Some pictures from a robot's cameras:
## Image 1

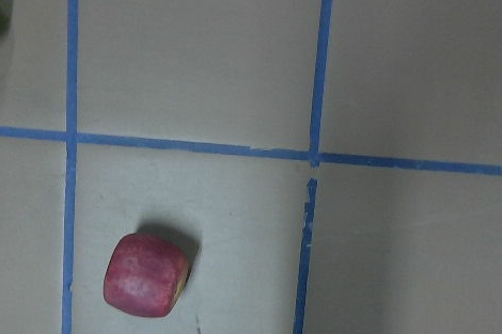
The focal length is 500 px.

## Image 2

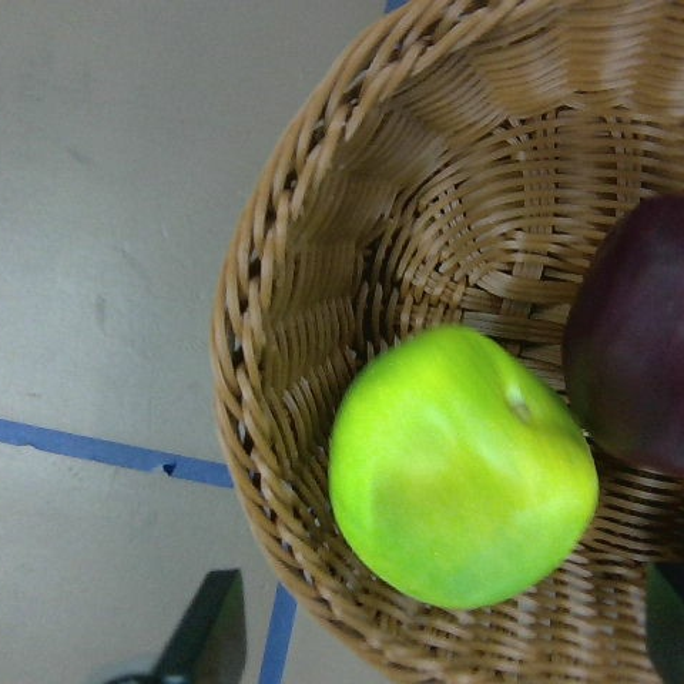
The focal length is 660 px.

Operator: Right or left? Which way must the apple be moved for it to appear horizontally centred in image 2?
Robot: Left
